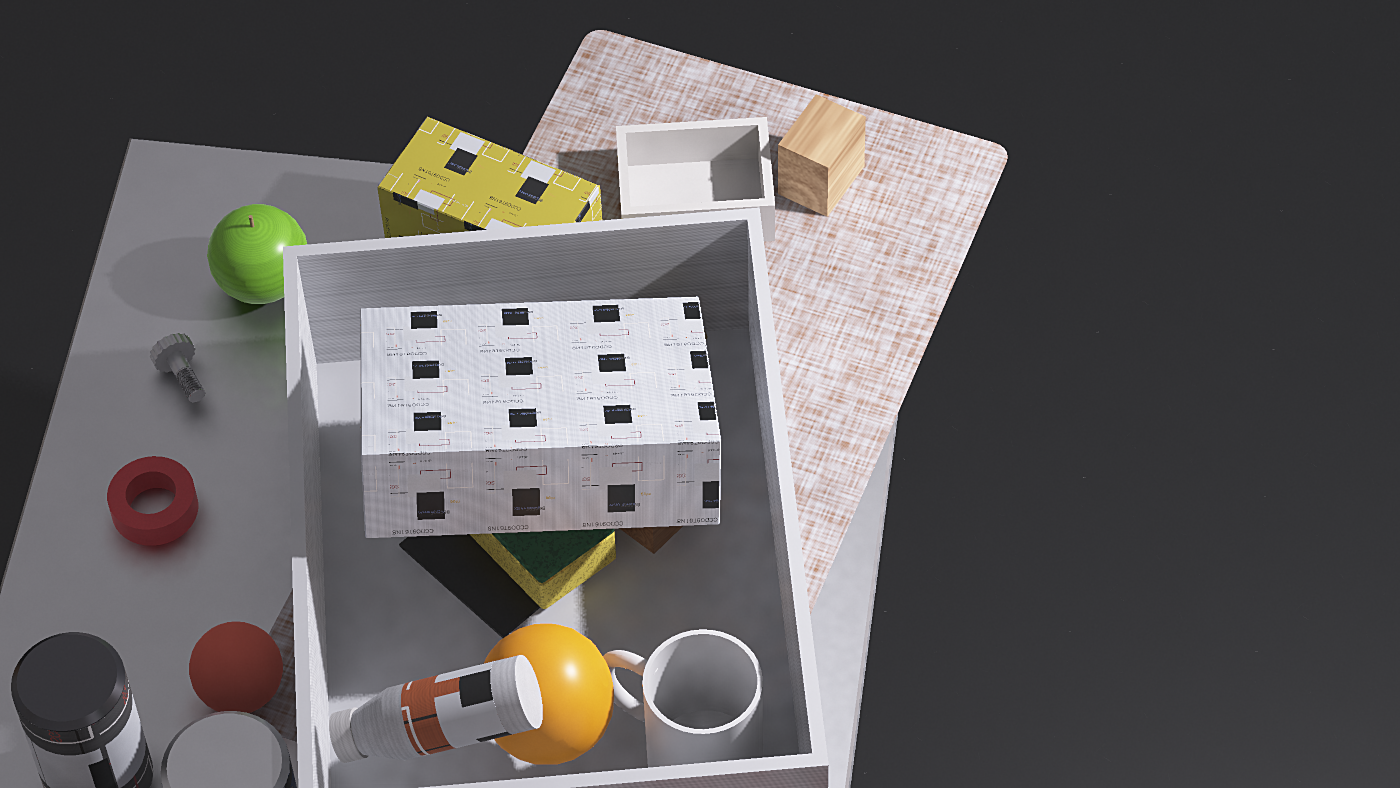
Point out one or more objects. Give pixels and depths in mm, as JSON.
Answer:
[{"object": "mug", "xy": [696, 699], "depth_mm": 2182}, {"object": "block", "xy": [821, 155], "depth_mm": 2377}]

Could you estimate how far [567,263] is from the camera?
2.286 meters

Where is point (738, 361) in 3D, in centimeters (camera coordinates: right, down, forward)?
(2.5, -2.1, 234.6)

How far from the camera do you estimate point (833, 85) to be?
3.390m

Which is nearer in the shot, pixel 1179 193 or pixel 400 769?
pixel 400 769

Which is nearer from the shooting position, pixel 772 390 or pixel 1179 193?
pixel 772 390

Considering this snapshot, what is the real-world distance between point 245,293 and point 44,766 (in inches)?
14.90

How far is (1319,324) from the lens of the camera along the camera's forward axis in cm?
322.3

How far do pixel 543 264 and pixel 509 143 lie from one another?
1086 millimetres

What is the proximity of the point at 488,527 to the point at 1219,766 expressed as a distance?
3.407 feet

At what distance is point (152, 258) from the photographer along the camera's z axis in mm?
2406

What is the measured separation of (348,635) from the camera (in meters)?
2.233

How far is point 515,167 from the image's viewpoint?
2344 millimetres

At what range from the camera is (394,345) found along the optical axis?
85.98 inches

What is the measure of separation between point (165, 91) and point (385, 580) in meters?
1.252

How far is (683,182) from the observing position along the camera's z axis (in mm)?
2430

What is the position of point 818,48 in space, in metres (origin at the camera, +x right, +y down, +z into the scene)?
(0.112, -0.327, 3.416)

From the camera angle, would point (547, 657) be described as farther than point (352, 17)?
No
